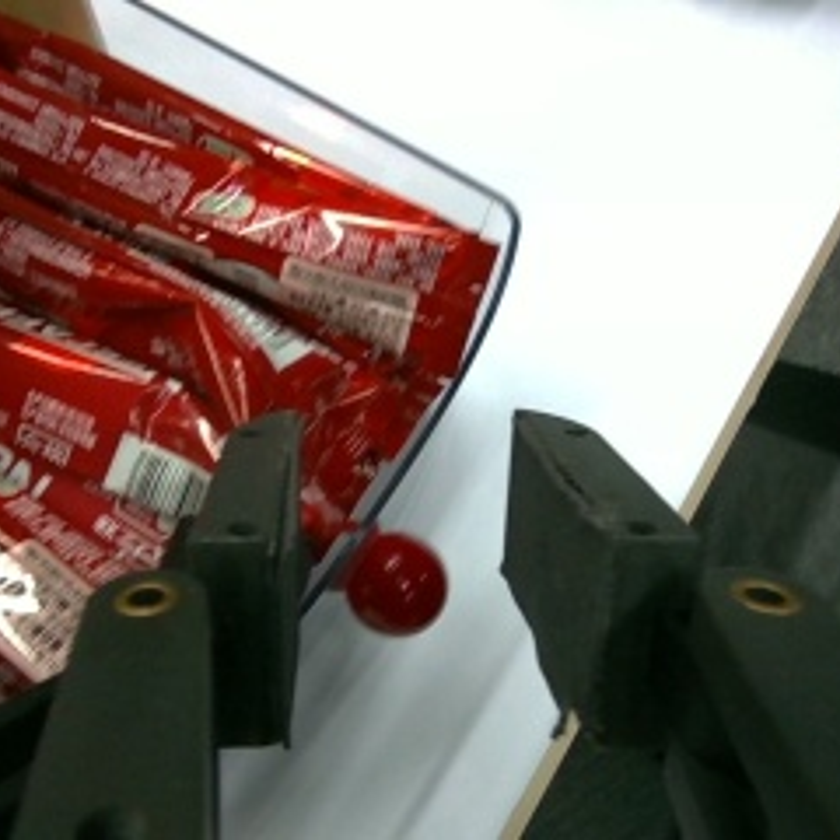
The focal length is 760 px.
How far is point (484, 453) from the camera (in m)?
0.178
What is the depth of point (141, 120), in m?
0.152
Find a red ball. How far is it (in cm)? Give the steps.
Location: (393, 575)
Edges: (351, 562), (442, 607)
Size in pixels = √((442 − 351)² + (607 − 562)²) = 102 px
True size ≈ 1.7 cm
Depth = focal length × true size ÷ size in pixels = 760 × 1.7 ÷ 102 = 12.7 cm
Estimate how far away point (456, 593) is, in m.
0.160
